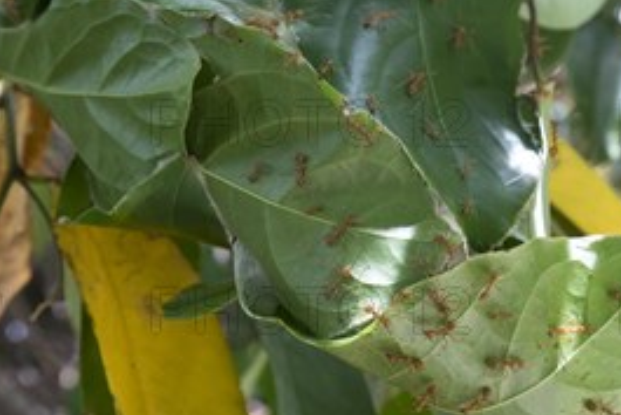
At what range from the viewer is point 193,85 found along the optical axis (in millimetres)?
487

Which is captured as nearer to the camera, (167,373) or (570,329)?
(570,329)

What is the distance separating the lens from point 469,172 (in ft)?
1.53

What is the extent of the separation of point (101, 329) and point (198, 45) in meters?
0.13

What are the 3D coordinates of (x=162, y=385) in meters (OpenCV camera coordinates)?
(-0.05, 0.06, 0.55)

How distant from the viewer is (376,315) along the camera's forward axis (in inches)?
17.1

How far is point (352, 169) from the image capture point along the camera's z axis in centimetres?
46

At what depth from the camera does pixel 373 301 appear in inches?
17.3

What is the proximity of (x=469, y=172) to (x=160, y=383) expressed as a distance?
6.1 inches

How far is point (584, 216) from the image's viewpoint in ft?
1.99

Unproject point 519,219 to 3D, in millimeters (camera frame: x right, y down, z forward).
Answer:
(63, 4, 462)

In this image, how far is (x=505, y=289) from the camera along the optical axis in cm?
43

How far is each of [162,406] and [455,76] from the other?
0.53 ft

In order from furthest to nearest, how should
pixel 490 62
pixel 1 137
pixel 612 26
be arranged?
pixel 612 26, pixel 1 137, pixel 490 62

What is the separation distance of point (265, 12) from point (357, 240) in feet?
0.30

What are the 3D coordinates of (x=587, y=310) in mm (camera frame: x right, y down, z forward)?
(79, 29, 434)

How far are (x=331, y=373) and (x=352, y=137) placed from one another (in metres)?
0.19

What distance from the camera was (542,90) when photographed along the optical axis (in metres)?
0.54

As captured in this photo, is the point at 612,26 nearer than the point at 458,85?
No

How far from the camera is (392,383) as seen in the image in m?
0.45

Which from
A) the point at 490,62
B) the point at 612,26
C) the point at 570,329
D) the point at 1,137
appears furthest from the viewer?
the point at 612,26

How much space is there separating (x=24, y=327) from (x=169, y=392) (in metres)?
0.73
